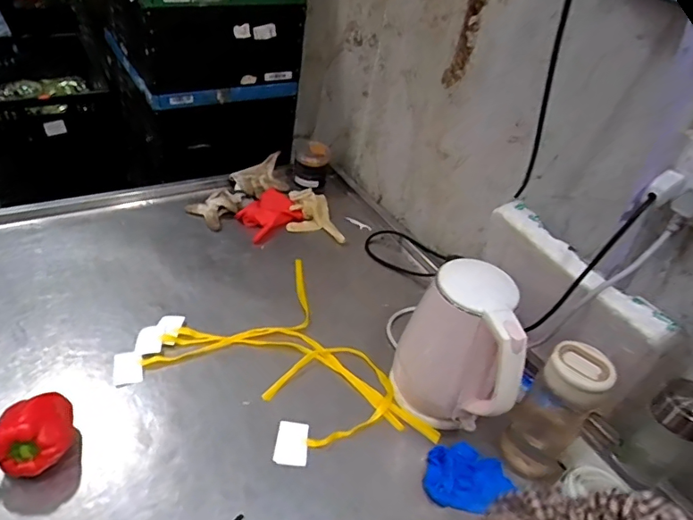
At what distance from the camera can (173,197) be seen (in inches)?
43.02

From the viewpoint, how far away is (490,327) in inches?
24.22

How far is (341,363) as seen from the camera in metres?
0.803

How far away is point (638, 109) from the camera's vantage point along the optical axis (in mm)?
707

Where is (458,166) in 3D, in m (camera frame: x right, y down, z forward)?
(0.208, -0.174, 0.959)

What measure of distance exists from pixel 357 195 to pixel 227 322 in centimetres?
47.5

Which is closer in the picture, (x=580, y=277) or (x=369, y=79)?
(x=580, y=277)

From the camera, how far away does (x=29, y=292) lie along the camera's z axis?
833 millimetres

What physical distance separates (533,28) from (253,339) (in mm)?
603

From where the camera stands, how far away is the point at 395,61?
1033 millimetres

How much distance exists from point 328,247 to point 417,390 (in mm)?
390

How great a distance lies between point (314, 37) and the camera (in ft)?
4.135

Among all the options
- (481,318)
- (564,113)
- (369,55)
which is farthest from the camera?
(369,55)

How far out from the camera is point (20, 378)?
2.342ft

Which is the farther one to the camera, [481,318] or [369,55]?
[369,55]

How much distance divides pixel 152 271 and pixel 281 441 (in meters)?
0.414

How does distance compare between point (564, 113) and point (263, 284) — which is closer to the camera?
point (564, 113)

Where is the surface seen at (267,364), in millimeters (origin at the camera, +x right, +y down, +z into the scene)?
(-123, 163, 780)

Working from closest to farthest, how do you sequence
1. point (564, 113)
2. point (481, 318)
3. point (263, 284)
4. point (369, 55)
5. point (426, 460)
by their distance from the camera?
point (481, 318) → point (426, 460) → point (564, 113) → point (263, 284) → point (369, 55)

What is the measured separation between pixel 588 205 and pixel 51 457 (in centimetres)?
78.7

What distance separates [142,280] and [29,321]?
187 mm

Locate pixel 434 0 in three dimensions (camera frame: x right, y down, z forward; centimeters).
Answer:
(16.0, -47.5, 93.9)

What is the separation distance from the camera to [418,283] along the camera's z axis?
980mm
